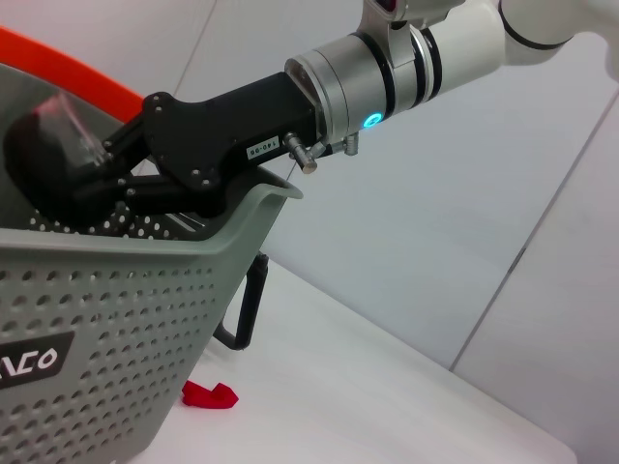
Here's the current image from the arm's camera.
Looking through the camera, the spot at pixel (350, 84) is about 352 mm away.
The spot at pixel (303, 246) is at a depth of 975 mm.
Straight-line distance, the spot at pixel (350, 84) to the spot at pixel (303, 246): 632 mm.
